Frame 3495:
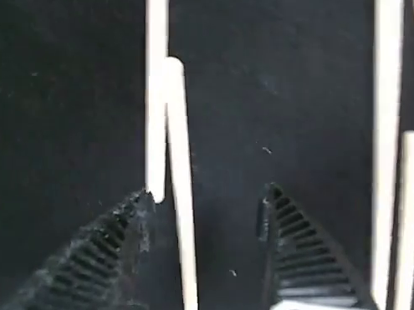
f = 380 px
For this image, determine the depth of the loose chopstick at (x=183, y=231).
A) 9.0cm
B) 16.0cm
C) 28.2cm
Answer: B
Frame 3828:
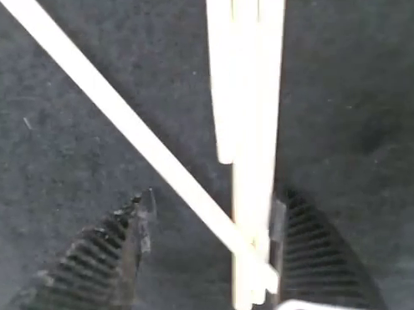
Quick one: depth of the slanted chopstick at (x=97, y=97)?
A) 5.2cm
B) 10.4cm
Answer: B
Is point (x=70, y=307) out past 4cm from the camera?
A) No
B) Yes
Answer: B
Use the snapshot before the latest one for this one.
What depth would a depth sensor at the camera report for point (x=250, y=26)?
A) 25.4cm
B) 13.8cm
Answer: B
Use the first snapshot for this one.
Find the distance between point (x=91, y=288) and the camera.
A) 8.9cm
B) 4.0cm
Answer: A
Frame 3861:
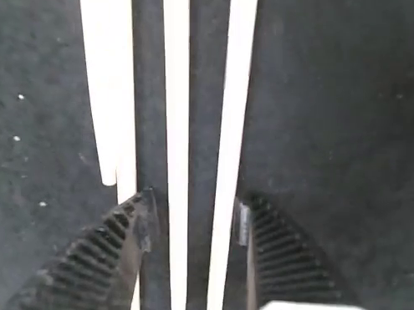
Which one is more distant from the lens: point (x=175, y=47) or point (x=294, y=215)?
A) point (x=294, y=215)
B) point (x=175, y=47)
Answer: A
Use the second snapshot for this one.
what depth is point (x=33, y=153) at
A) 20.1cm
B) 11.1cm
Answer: B
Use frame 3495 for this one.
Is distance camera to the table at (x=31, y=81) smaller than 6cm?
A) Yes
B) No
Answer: B
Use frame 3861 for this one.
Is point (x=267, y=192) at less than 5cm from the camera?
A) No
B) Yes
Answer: A
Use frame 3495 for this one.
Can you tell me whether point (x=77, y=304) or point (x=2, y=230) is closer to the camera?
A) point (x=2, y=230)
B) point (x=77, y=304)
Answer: B
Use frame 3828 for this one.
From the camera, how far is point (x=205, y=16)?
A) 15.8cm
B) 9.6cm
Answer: B
